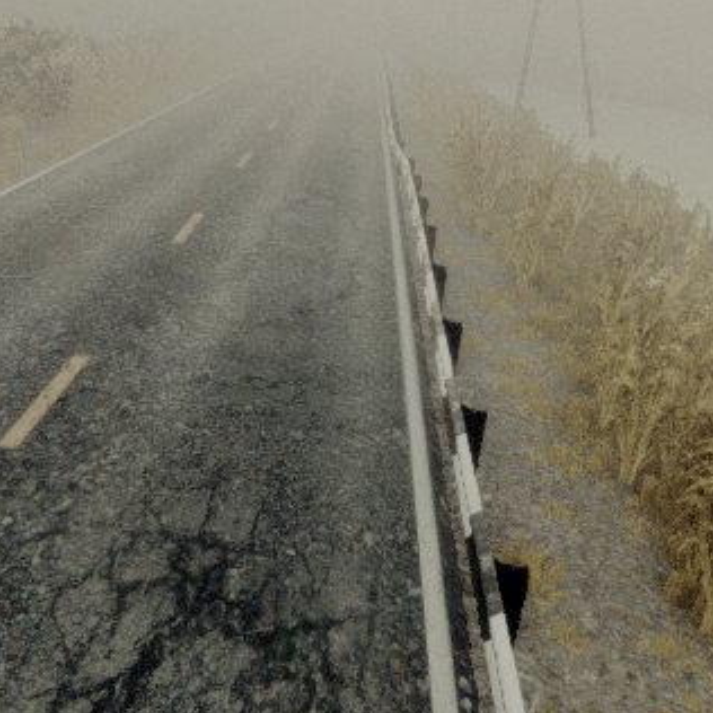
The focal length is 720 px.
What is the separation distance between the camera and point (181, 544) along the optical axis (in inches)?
227

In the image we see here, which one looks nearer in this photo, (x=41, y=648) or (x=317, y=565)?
(x=41, y=648)

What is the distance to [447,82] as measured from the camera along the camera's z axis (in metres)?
30.8

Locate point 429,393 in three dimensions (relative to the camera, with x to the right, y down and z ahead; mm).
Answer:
(900, 413, 8558)

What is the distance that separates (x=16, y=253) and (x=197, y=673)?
26.4 feet

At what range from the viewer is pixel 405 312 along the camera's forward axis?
412 inches

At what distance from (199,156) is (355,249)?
698 cm

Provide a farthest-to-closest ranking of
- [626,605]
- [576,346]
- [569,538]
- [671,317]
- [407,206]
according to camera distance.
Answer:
1. [407,206]
2. [576,346]
3. [671,317]
4. [569,538]
5. [626,605]

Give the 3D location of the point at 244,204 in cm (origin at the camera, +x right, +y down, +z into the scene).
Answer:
(-214, -305, 1434)

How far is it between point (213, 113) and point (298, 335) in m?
17.0

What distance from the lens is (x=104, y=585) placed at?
17.5 ft

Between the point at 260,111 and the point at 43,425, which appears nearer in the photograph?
the point at 43,425

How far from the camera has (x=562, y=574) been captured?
6105mm

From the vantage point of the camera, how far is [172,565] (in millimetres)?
5569

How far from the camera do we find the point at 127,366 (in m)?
8.11

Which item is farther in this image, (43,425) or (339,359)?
(339,359)

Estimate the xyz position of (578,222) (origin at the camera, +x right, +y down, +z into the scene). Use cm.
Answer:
(434, -263, 1348)

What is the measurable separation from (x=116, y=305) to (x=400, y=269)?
4.69 metres

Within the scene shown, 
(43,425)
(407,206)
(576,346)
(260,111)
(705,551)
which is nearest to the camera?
(705,551)
